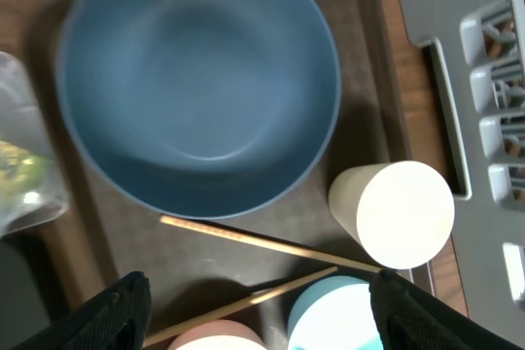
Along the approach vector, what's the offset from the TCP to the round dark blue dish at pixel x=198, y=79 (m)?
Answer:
0.210 m
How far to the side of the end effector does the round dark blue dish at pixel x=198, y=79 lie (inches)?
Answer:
2.0 in to the left
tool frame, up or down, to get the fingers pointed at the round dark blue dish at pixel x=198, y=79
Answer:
up
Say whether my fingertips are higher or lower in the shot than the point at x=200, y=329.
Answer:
higher
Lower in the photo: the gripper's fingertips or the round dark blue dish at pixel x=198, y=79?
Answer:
the gripper's fingertips
